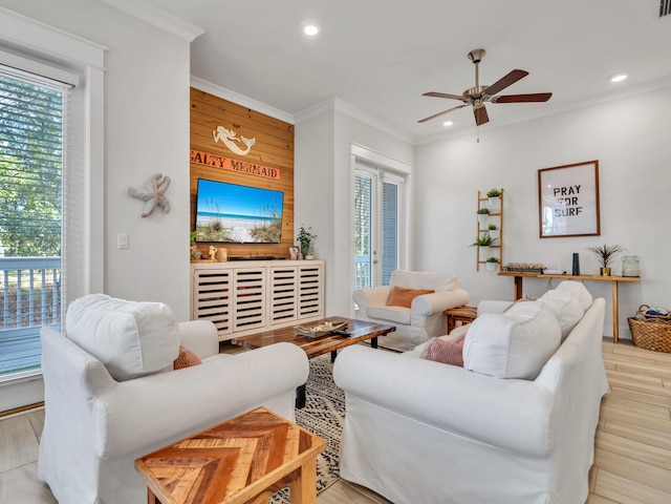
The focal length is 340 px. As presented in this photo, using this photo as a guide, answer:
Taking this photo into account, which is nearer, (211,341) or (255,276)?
(211,341)

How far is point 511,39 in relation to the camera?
3.16m

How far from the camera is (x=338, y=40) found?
10.5 feet

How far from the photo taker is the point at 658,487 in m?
1.57

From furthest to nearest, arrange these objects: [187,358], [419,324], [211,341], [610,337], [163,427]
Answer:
[610,337], [419,324], [211,341], [187,358], [163,427]

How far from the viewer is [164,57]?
2867 millimetres

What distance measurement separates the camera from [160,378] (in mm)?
1122

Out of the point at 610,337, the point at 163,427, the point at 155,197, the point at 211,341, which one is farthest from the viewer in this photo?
the point at 610,337

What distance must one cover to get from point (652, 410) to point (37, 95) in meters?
4.76

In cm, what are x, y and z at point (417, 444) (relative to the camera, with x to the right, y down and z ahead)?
(32, 74, 132)

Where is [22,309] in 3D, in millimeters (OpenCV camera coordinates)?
(-2130, 389, 2336)

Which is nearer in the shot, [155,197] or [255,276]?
[155,197]

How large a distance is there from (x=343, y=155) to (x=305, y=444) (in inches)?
160

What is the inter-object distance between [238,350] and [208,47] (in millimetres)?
3022

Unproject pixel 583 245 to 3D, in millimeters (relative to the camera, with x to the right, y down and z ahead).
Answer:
(3180, -87, 4402)

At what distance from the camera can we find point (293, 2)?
107 inches

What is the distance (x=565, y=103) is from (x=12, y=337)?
20.1 feet

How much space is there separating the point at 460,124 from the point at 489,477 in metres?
5.09

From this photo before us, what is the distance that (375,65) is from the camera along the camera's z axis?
3.64 meters

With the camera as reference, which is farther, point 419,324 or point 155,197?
point 419,324

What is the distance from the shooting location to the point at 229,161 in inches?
167

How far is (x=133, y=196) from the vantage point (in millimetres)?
2701

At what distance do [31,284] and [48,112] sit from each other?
1.22m
